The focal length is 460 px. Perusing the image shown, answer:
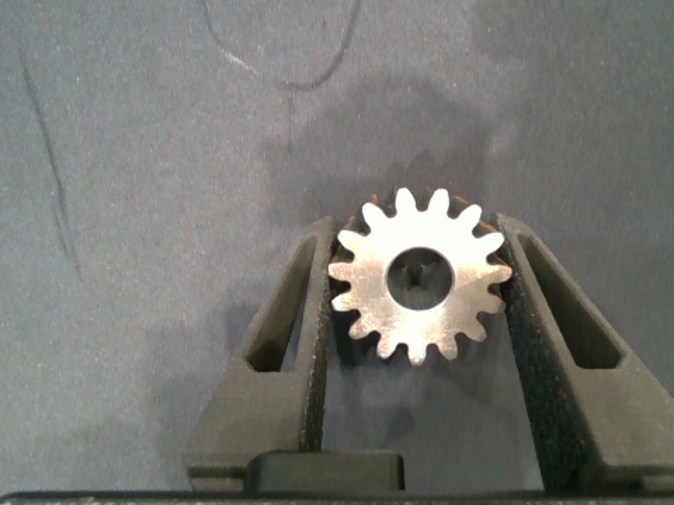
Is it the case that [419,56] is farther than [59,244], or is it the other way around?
[59,244]

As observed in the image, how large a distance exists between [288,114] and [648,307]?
11.4cm

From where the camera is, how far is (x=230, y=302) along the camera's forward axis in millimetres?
136

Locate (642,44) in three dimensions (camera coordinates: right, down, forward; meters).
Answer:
(0.077, -0.053, 0.109)

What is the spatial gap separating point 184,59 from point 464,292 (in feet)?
0.309

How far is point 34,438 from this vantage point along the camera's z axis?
153mm

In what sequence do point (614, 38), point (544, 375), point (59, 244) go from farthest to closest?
point (59, 244), point (614, 38), point (544, 375)

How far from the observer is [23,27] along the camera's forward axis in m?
0.126

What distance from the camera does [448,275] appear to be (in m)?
0.116

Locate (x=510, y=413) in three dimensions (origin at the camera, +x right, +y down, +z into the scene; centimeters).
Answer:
(5.3, 4.9, 13.4)

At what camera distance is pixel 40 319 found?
0.472ft

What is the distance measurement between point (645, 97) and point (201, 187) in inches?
4.75

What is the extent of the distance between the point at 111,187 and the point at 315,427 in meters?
0.094

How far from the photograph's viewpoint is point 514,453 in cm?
13.7

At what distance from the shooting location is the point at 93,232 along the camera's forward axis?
136 mm

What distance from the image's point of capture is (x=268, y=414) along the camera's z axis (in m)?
0.070

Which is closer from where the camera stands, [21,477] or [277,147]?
[277,147]

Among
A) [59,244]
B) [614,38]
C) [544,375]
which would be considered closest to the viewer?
[544,375]

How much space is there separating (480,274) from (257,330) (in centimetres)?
5.1

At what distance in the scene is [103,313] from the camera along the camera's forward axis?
5.56 inches

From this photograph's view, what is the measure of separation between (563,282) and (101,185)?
0.123 m

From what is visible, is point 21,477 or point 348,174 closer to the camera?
point 348,174

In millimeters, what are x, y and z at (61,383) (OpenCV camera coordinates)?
(-86, 41, 148)
